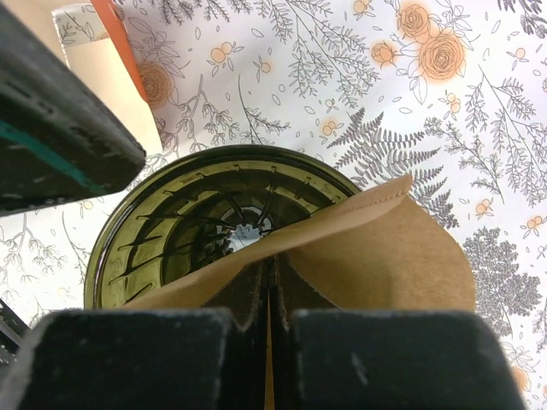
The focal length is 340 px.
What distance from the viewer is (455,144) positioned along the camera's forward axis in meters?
0.322

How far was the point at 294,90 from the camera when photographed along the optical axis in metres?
0.300

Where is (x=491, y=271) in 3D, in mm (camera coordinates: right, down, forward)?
(232, 69, 351)

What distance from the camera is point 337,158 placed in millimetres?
315

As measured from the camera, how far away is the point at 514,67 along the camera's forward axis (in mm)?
313

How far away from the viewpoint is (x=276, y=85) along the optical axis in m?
0.298

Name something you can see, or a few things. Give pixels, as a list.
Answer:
- filter (385, 265)
- dripper (162, 231)

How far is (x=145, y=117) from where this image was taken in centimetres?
29.3

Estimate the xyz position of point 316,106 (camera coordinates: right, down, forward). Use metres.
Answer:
(0.041, -0.091, 0.304)

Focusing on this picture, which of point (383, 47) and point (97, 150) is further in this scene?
point (383, 47)

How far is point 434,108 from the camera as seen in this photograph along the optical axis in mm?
314

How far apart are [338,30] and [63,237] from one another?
31.2 cm

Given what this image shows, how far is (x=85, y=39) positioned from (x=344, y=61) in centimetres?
22.3

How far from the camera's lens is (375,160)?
0.318 m

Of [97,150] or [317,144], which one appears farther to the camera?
[317,144]

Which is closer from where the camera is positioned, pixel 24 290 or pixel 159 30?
pixel 159 30

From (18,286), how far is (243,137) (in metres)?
0.254

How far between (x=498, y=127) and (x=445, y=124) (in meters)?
0.055
